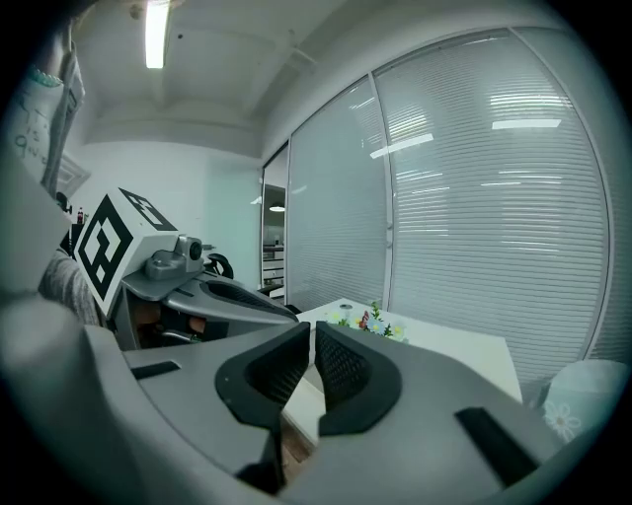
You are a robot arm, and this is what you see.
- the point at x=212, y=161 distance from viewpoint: 178.9 centimetres
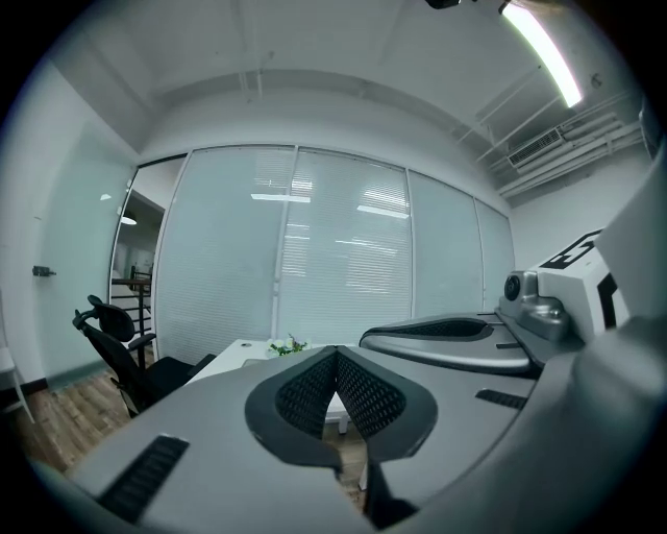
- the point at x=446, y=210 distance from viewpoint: 144.4 centimetres
